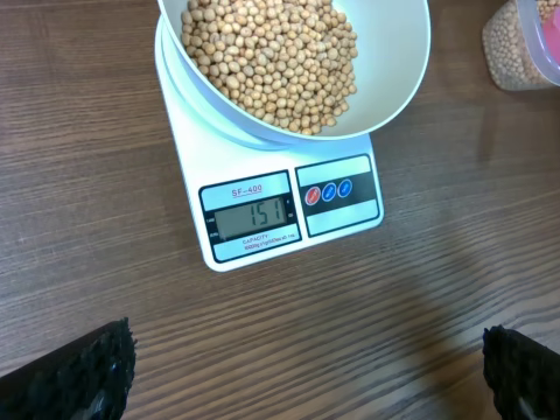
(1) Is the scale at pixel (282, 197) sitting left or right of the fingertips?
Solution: left
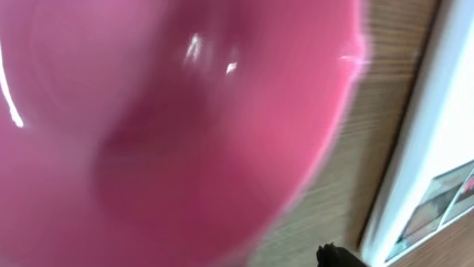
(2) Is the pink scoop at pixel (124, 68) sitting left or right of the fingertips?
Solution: left
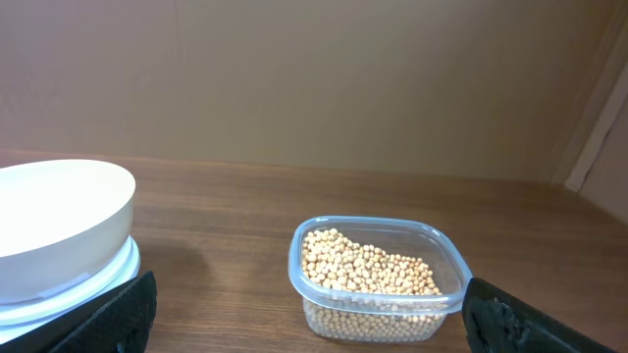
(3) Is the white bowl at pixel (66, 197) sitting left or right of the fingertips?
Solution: left
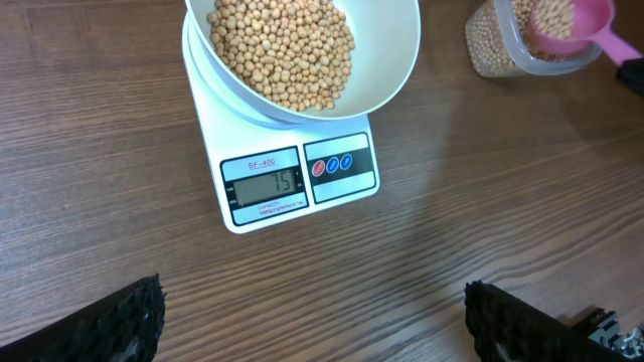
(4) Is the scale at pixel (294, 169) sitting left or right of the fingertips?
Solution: left
